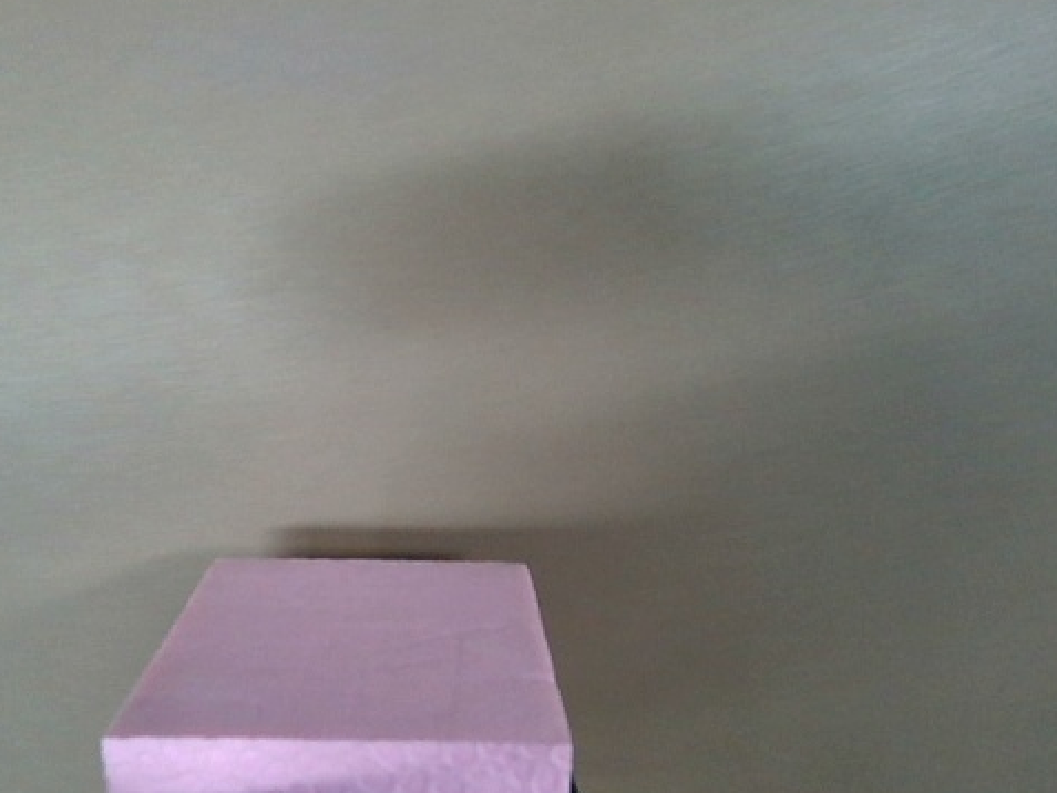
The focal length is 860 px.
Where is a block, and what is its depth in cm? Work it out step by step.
Location: (337, 752)
Edge pixels: (107, 776), (570, 776)
Apparent span = 570 − 107 = 463 px
Real span ≈ 5.8 cm
Depth = focal length × real span ÷ apparent span = 860 × 5.8 ÷ 463 = 10.8 cm
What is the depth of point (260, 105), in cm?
16.4
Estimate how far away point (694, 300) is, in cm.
17.1
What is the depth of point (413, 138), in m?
0.165
